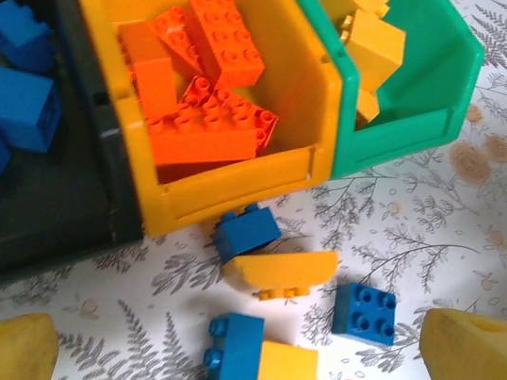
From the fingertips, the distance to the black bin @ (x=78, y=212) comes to 114 mm.
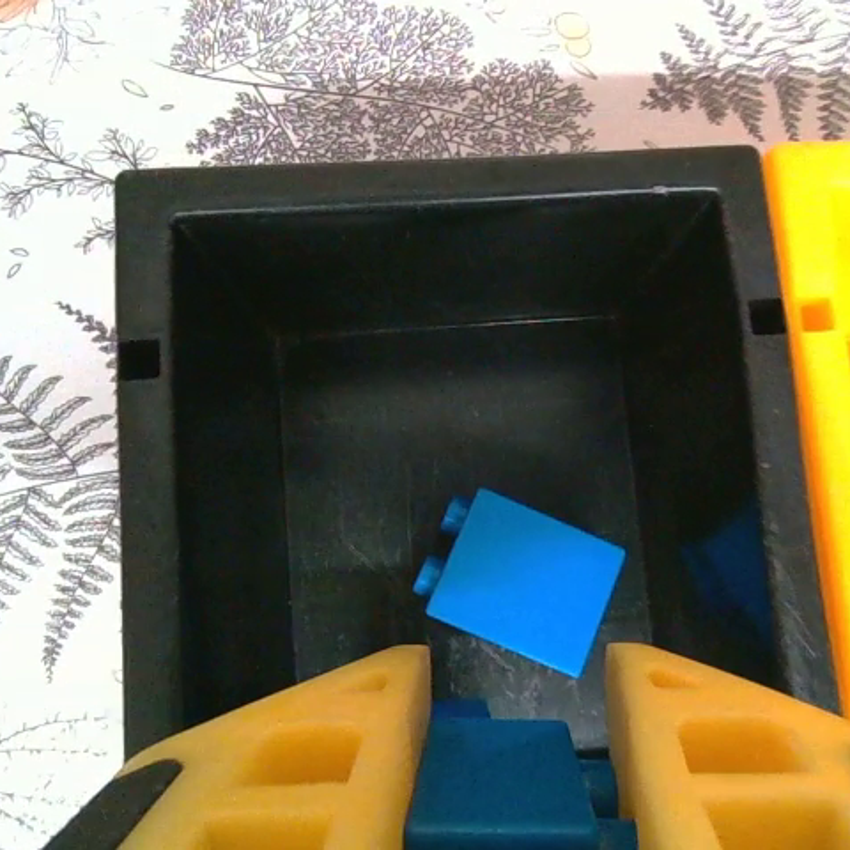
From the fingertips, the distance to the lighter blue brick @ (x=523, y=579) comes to 66 mm.
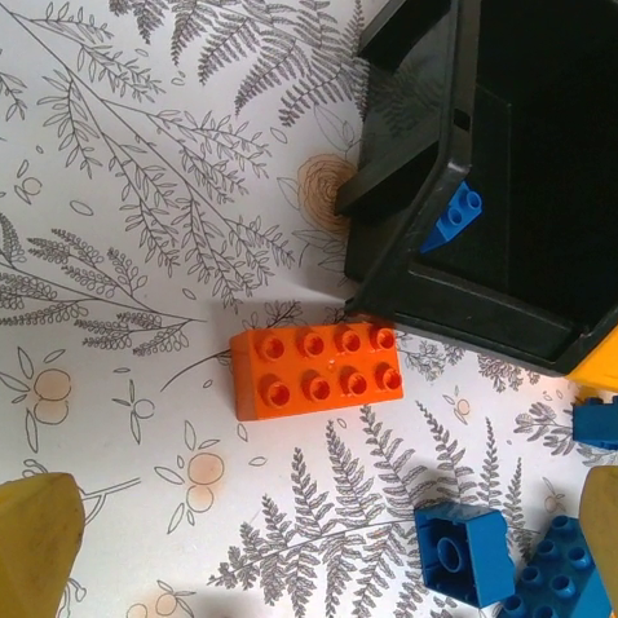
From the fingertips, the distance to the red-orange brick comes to 92 mm.
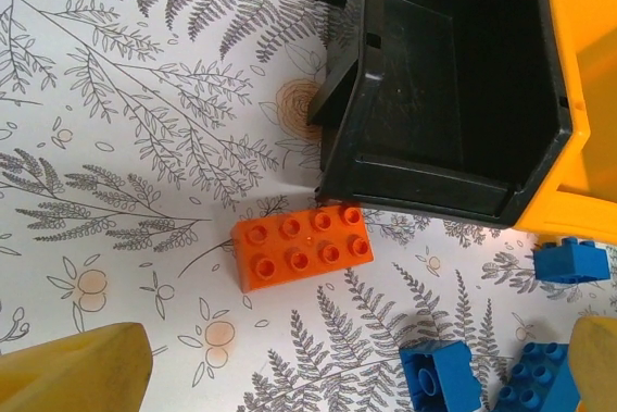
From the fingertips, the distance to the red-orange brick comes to 109 mm.
